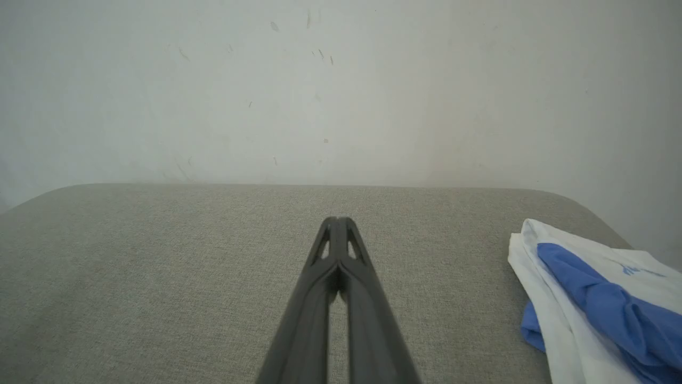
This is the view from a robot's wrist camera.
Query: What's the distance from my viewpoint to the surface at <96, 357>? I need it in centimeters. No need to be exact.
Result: 21 cm.
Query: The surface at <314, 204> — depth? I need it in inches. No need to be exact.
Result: 15 in.
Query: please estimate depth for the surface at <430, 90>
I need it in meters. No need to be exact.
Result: 0.47 m.
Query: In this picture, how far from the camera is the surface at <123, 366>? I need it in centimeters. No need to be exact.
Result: 20 cm.
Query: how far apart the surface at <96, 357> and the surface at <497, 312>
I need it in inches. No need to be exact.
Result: 13 in.
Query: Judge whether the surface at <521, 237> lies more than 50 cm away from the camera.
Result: No.
